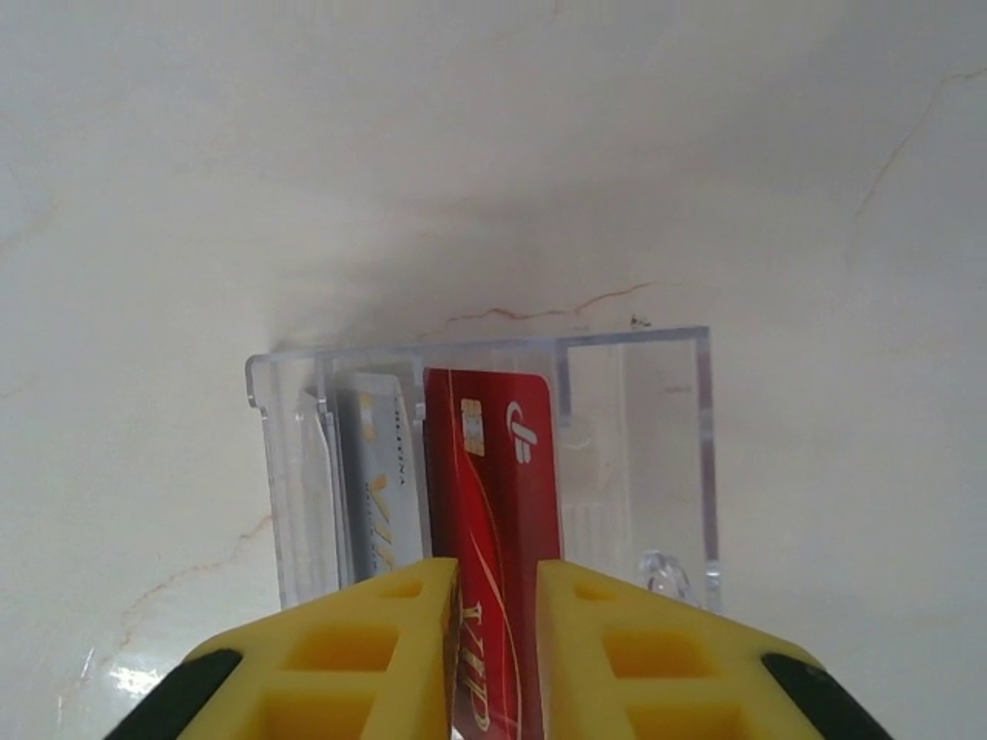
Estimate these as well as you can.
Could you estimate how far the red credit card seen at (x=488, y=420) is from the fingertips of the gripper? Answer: That's about 0.027 metres.
